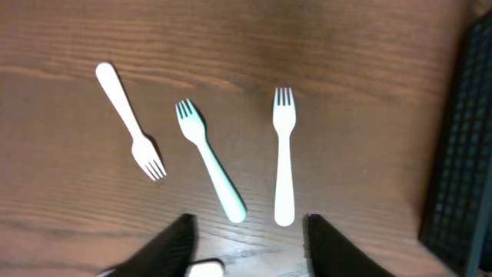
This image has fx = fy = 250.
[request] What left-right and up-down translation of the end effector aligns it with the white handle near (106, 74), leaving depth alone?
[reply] 17.6 centimeters to the left, 0.9 centimeters up.
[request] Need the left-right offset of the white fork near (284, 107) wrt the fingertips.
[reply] 4.2 centimeters to the right.
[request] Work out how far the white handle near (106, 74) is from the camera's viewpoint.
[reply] 30.8 centimeters.
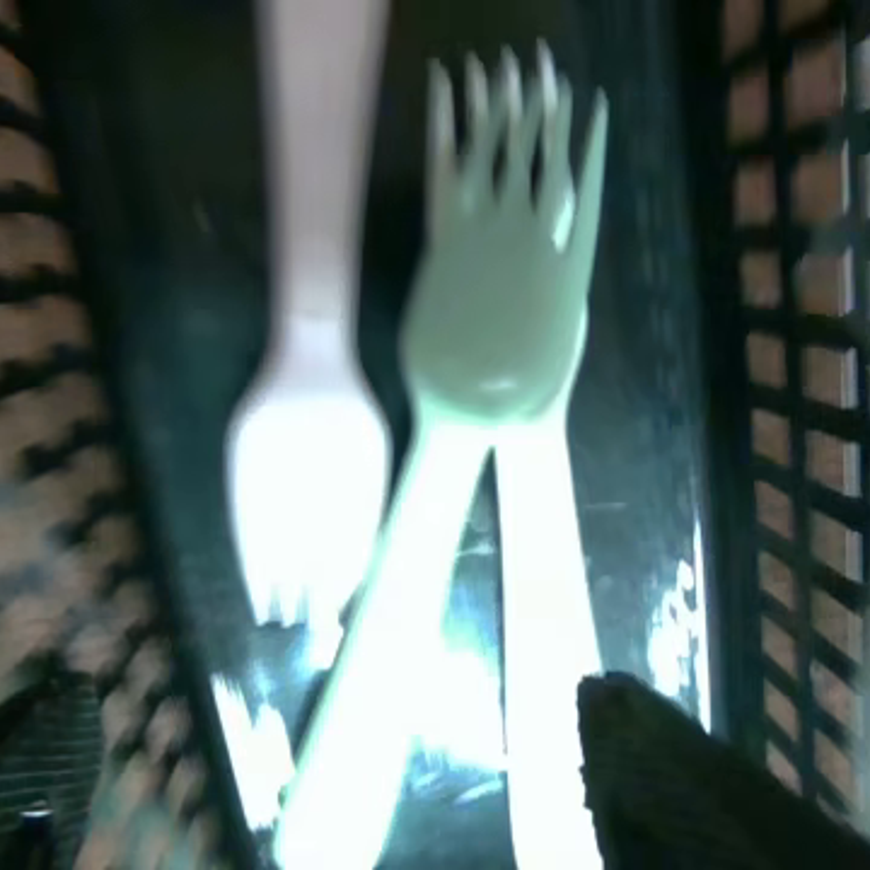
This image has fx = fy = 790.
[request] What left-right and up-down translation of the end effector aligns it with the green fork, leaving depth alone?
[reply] 2.8 centimeters to the right, 2.8 centimeters up.
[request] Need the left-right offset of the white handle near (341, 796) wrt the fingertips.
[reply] 0.3 centimeters to the right.
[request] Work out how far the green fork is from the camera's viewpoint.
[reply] 13.4 centimeters.
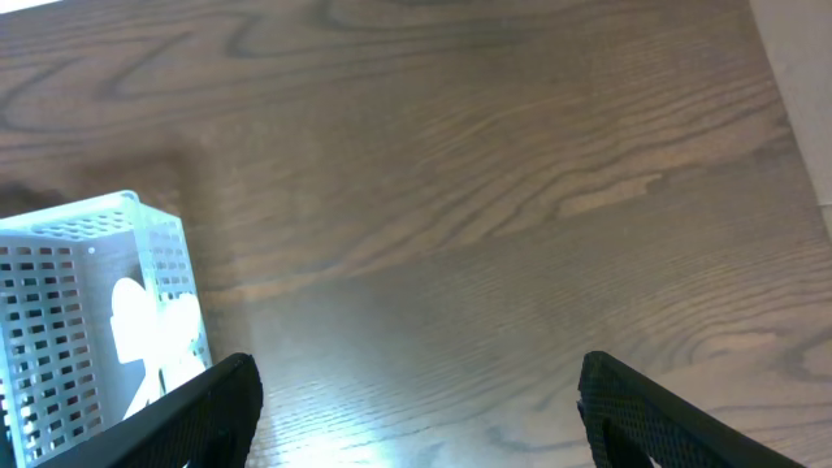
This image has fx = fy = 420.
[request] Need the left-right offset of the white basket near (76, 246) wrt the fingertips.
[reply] 32.5 centimeters to the left.
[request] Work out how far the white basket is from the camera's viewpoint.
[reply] 40.1 centimeters.
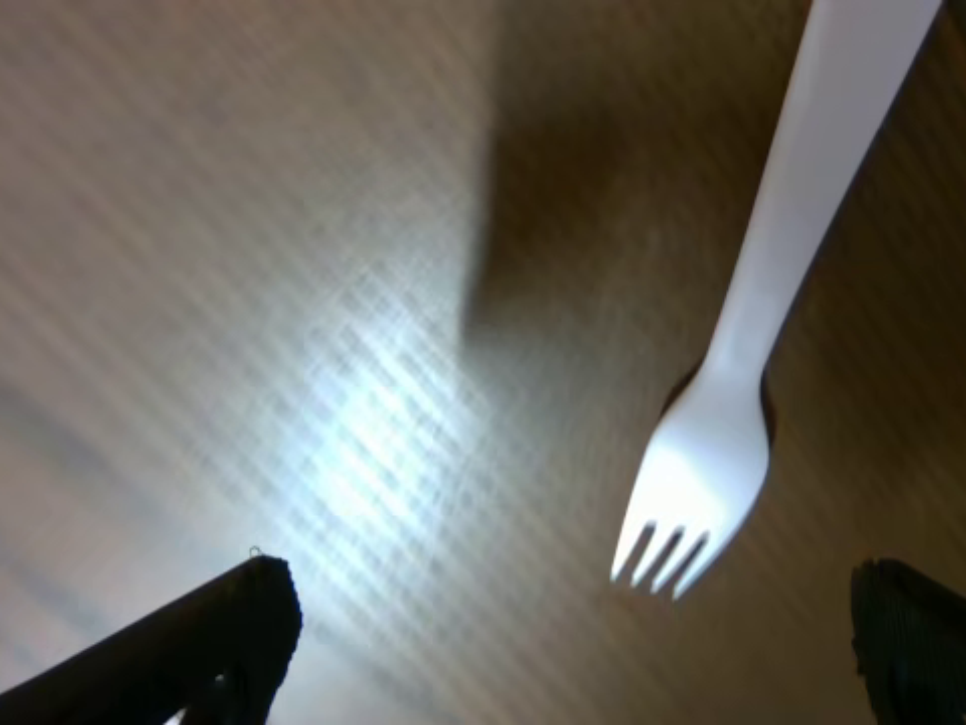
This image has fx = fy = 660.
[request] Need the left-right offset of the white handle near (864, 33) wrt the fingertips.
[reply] 5.4 centimeters to the right.
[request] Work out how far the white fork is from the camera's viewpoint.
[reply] 13.7 centimeters.
